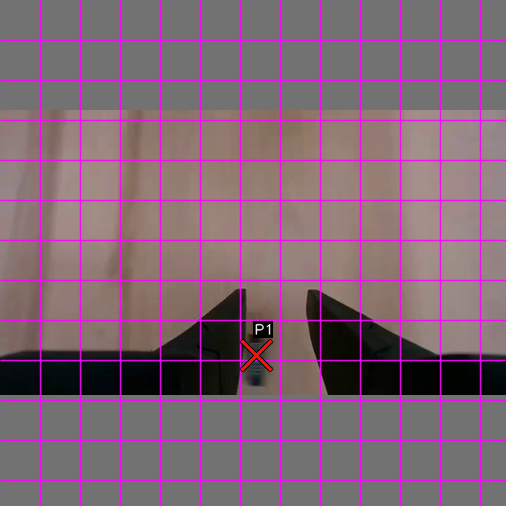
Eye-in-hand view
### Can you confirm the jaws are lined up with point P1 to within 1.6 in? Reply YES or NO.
NO

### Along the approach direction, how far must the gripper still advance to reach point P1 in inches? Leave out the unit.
1.3

